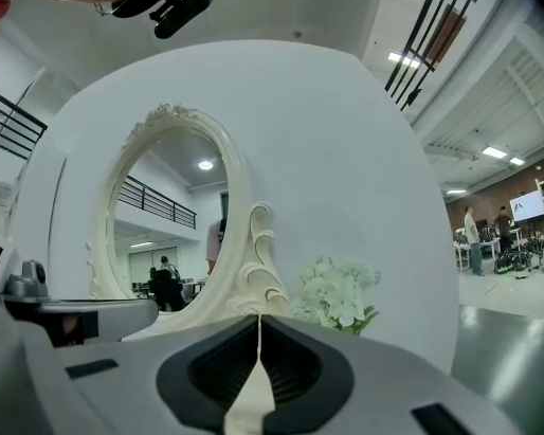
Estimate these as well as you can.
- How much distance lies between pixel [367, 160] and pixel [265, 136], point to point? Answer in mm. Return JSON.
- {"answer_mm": 294}
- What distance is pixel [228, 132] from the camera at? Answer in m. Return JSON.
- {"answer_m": 0.394}
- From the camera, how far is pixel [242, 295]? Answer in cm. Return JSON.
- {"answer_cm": 29.8}
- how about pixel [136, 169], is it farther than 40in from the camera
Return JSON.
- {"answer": false}
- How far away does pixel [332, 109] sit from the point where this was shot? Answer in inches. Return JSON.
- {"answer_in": 18.4}
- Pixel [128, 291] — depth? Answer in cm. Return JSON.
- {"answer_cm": 33.2}
